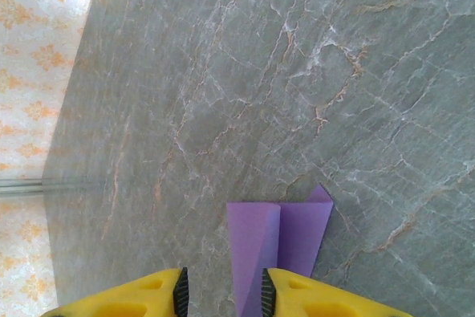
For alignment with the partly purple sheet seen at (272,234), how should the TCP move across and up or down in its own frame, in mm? Right: 28 mm, down: 45 mm.
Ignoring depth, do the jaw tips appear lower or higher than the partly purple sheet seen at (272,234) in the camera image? Lower.
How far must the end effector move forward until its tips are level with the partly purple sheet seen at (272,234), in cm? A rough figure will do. 8 cm.
